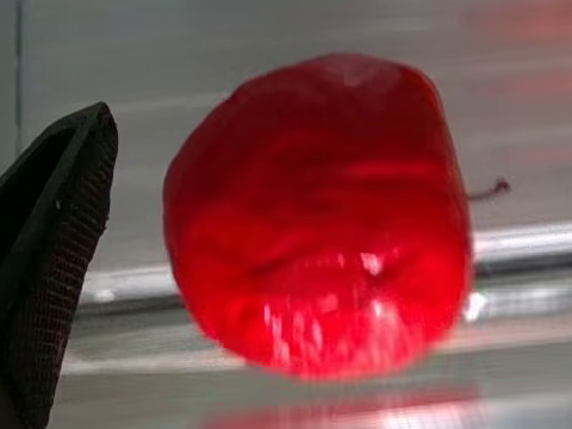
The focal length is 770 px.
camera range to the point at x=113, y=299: 0.30 m
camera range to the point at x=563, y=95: 0.25 m
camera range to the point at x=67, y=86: 0.26 m
